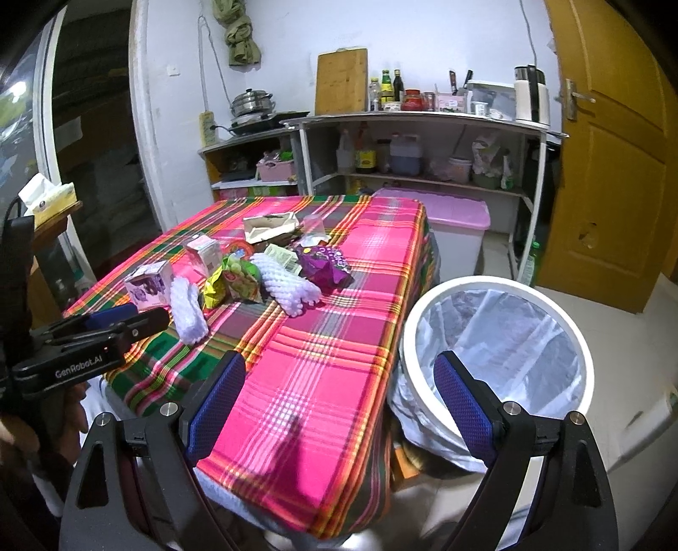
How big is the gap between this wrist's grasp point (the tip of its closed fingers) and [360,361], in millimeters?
85

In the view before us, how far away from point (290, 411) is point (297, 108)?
1.718 meters

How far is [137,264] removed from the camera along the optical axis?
428 mm

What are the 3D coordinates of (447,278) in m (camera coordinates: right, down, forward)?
(0.476, -0.027, 1.058)

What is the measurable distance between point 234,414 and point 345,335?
0.119 meters

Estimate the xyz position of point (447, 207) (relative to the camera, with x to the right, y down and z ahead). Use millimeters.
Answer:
(462, -323, 993)

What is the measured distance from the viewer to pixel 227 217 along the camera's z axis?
57.1 cm

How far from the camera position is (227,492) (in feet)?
0.389

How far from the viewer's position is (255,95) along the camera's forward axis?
1.274m

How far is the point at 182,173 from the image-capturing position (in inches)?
48.82

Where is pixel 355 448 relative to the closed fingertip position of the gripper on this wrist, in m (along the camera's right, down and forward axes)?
(0.011, 0.073, 0.020)

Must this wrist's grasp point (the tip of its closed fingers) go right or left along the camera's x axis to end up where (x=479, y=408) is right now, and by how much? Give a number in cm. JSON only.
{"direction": "right", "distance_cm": 4.4}

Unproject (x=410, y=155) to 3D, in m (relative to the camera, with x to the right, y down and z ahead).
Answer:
(0.361, -0.636, 1.137)

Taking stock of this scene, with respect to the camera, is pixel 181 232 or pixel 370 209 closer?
pixel 370 209

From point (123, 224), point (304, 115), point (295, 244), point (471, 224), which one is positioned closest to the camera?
point (295, 244)

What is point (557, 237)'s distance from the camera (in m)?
0.825

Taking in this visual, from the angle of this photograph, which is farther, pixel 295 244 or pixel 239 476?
pixel 295 244

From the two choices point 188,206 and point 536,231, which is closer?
point 536,231

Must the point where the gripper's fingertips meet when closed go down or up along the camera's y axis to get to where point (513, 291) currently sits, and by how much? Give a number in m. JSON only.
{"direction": "up", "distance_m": 0.028}

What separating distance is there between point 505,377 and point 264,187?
138.1 centimetres

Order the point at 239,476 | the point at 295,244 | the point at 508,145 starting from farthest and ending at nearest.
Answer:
the point at 508,145 > the point at 295,244 > the point at 239,476

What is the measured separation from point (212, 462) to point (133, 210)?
3418mm

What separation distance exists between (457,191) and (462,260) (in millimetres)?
430

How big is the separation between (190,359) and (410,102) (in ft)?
4.457

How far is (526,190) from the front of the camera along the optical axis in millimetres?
939

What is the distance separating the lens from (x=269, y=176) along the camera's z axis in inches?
47.38

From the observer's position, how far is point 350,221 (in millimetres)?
451
